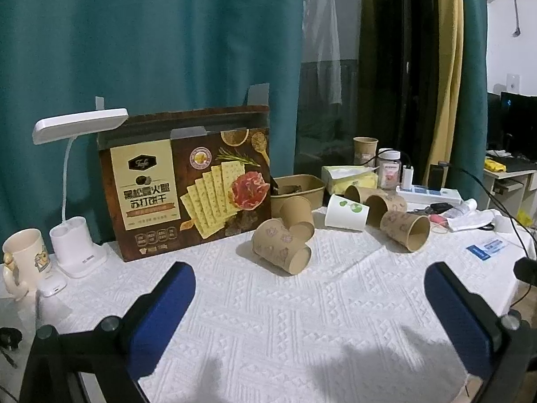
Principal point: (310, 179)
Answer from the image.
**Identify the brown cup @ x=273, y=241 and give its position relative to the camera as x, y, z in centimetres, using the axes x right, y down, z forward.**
(-5.9, 9.6, 44.6)

